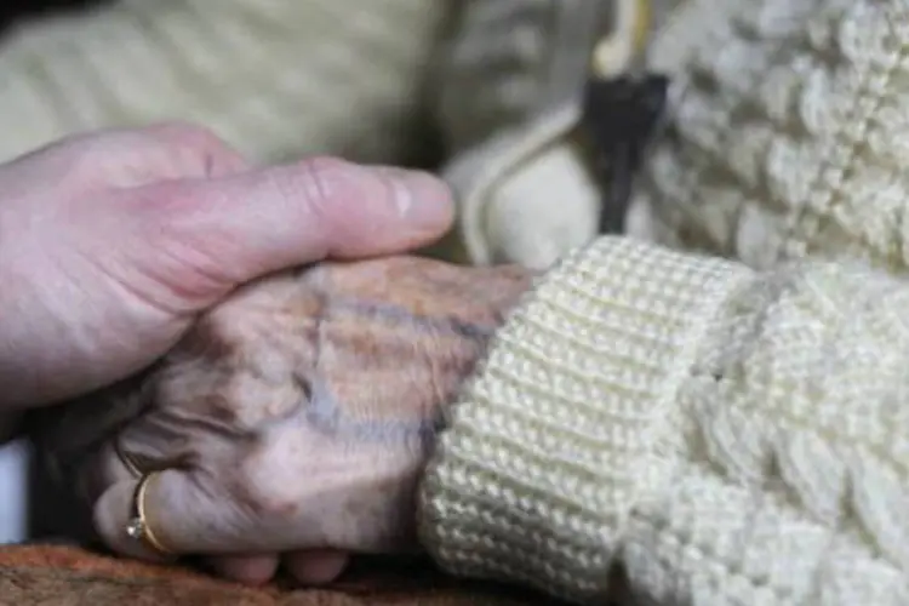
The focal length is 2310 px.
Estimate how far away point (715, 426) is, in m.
0.538
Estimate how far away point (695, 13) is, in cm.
68.1
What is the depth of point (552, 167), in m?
0.699
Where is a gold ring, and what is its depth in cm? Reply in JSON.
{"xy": [142, 518], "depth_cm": 58.8}
